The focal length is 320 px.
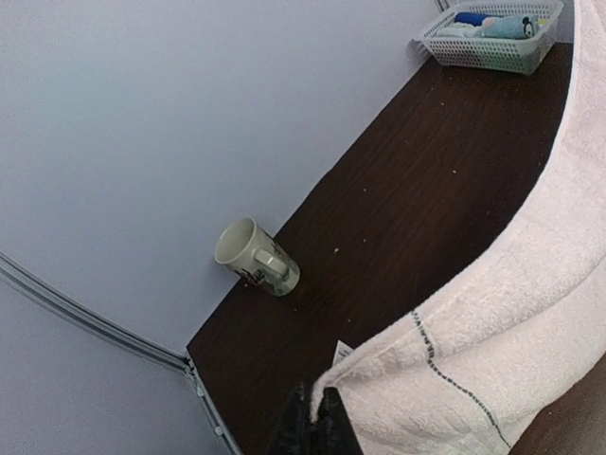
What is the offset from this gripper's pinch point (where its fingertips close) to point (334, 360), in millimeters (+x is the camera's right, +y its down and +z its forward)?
(33, 124, 342)

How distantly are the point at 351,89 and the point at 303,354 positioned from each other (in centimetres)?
57.2

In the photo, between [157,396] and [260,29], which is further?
[260,29]

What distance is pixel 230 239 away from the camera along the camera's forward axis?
536 mm

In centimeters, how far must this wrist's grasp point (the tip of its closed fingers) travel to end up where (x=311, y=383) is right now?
37.7

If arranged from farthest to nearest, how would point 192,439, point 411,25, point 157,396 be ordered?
point 411,25, point 157,396, point 192,439

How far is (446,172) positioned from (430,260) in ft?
0.577

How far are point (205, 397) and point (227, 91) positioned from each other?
1.873ft

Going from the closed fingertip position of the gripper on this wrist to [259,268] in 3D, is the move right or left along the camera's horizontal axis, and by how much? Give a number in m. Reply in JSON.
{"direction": "left", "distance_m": 0.083}

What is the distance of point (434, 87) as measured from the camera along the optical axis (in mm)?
683

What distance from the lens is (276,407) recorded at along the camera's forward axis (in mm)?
439

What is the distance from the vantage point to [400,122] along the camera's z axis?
0.675 meters

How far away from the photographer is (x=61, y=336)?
398 mm

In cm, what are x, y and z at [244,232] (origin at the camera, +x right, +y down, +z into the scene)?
(-11.3, -0.8, 53.2)

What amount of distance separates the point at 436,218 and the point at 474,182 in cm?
9.3

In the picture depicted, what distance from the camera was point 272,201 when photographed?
2.170ft

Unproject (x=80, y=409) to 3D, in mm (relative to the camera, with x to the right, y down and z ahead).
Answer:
(-311, 232, 310)

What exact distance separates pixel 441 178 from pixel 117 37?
0.607 meters

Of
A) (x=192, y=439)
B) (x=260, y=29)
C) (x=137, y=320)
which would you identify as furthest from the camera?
(x=137, y=320)

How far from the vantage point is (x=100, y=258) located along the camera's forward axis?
1.622ft

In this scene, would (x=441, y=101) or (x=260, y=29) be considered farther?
(x=441, y=101)

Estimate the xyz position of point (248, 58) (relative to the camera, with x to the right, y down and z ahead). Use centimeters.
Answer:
(-11.9, -33.8, 53.0)

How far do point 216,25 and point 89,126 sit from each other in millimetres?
285

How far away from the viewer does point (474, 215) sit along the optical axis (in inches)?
17.28

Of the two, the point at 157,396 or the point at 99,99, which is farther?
the point at 157,396

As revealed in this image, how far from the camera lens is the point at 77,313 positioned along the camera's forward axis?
47.2cm

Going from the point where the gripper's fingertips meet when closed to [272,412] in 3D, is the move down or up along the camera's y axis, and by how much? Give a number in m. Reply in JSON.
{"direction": "down", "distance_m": 0.216}
